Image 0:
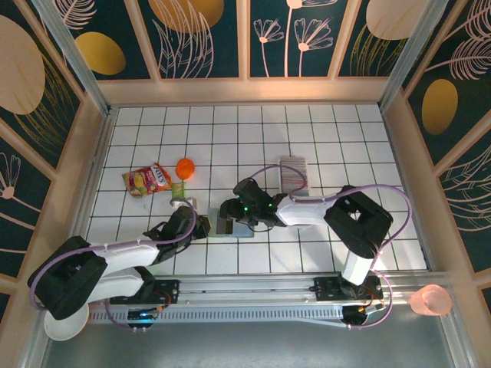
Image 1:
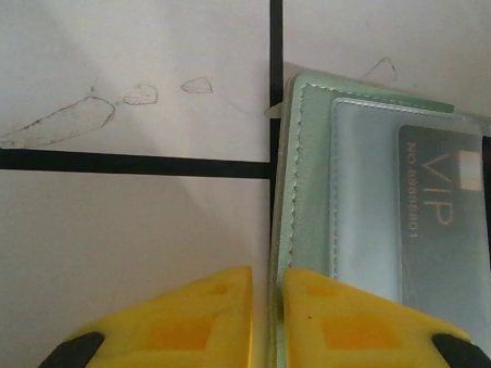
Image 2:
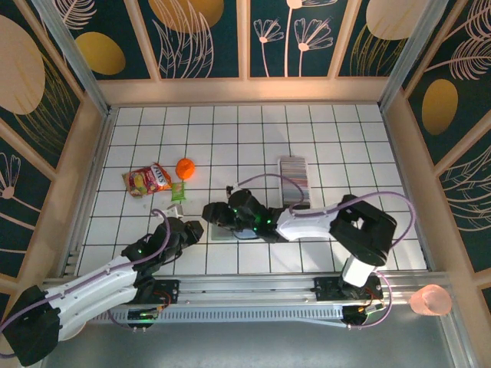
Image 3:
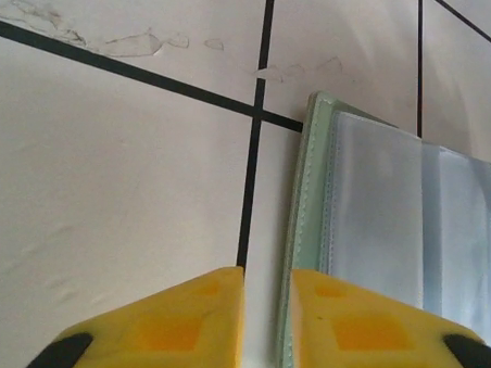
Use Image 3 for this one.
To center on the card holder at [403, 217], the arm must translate right.
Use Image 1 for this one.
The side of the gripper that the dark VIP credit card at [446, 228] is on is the right.
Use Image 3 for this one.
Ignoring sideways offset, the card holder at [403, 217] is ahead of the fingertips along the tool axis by three inches.
